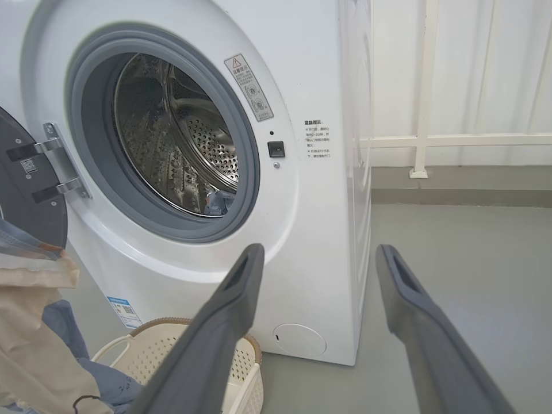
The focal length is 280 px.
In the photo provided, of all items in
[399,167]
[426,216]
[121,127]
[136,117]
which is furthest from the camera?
[399,167]

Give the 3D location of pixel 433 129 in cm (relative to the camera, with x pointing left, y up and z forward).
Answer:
(-62.3, 31.1, 106.3)

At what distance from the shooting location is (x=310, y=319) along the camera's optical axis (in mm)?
494

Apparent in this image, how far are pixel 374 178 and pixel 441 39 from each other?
1.831 ft

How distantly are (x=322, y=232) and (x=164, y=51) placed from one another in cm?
30.2

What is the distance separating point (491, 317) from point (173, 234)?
0.692 m

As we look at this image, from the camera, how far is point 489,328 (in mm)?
557

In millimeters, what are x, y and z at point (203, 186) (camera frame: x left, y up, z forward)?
(168, 49, 681)

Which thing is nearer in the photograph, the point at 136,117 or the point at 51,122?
the point at 51,122

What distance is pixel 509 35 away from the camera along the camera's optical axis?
0.841 meters

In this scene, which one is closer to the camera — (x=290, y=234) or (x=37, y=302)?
(x=37, y=302)

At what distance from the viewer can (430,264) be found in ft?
2.510

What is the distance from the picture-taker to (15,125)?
454mm

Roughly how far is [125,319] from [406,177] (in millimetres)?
1062

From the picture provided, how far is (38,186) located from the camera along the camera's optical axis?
482 millimetres

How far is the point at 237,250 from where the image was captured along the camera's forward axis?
0.493 meters

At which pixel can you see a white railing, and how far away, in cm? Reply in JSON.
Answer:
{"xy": [517, 138], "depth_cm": 90.4}

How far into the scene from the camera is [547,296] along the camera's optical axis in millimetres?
588
